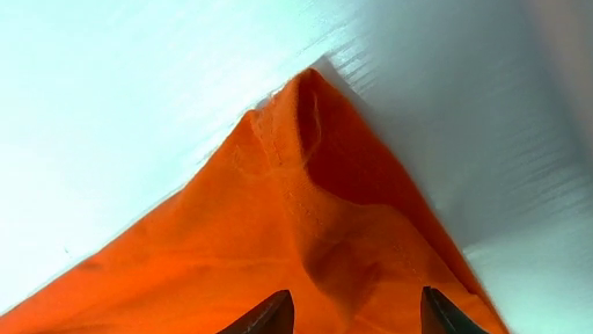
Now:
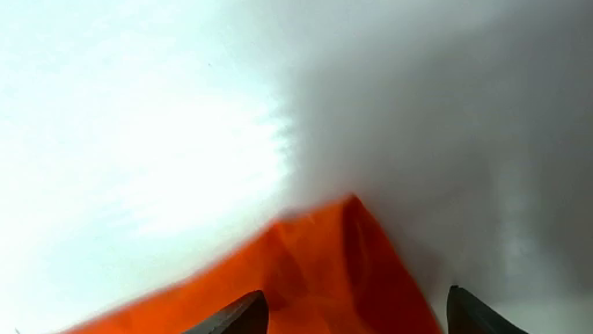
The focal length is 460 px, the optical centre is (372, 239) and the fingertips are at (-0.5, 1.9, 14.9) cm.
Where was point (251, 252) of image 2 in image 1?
[232, 146]
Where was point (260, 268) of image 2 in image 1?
[242, 162]
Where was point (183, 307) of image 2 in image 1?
[184, 209]
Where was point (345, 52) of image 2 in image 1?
out of view
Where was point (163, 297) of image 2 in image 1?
[167, 203]
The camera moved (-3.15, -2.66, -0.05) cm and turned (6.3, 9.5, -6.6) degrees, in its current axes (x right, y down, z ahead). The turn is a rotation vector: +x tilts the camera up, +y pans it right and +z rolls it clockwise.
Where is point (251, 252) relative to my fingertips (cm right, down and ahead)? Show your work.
In image 1: (232, 146)
Lens distortion: small
With the camera's turn undone = (232, 146) rotated by (-6.3, -9.5, 6.6) degrees = (157, 173)
Shift in x = 157 - 251 = -94 px
Pixels from centre = 157 - 372 = -215 px
Depth = (focal length × move right - pixels from centre × move ahead) / shift = (460 × (-3.15) - (-215) × (-0.05)) / (-94) = (-1449 - 10.75) / (-94) = -1459.75 / (-94) = 15.5 cm
Right of the camera = (x - centre x) × depth / focal length = (251 - 372) × 15.5 / 460 = -4.1 cm
Down from the camera = (y - centre y) × depth / focal length = (252 - 239) × 15.5 / 460 = 0.4 cm
From the fingertips = (right, down, depth) - fingertips = (-4.1, 0.4, 15.5) - (-0.5, 1.9, 14.9) = (-3.6, -1.5, 0.6) cm
Would closing now pinch that exact spot? no
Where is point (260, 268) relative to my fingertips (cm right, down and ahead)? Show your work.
In image 1: (242, 162)
Lens distortion: small
With the camera's turn undone = (242, 162) rotated by (-6.3, -9.5, 6.6) degrees = (165, 191)
Shift in x = 165 - 260 = -95 px
Pixels from centre = 165 - 372 = -207 px
Depth = (focal length × move right - pixels from centre × move ahead) / shift = (460 × (-3.15) - (-207) × (-0.05)) / (-95) = (-1449 - 10.35) / (-95) = -1459.35 / (-95) = 15.4 cm
Right of the camera = (x - centre x) × depth / focal length = (260 - 372) × 15.4 / 460 = -3.7 cm
Down from the camera = (y - centre y) × depth / focal length = (268 - 239) × 15.4 / 460 = 1.0 cm
From the fingertips = (right, down, depth) - fingertips = (-3.7, 1.0, 15.4) - (-0.5, 1.9, 14.9) = (-3.2, -0.9, 0.5) cm
Would closing now pinch that exact spot? maybe
